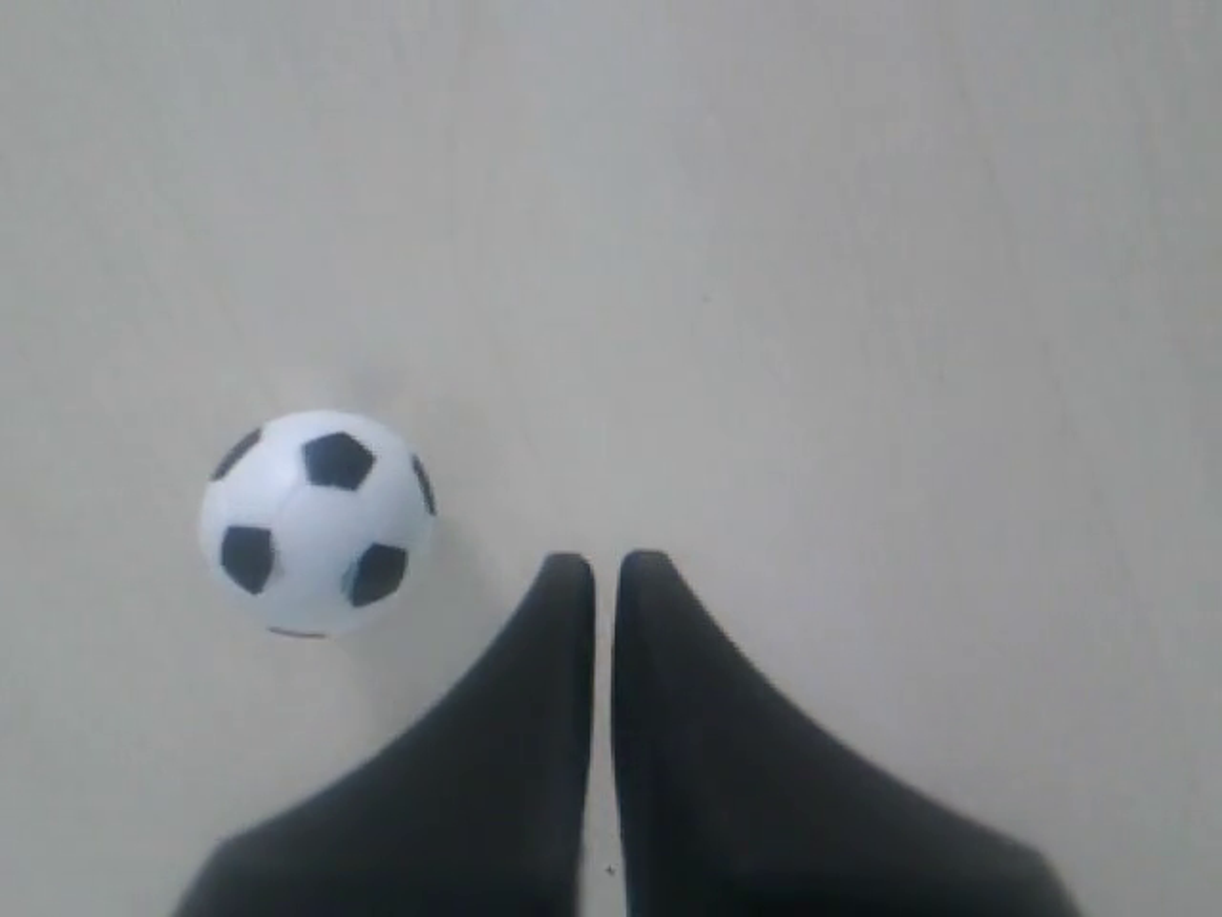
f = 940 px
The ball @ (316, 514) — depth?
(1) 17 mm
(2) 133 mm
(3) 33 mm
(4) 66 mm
(2) 133 mm
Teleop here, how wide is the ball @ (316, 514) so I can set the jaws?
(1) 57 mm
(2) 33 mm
(2) 33 mm
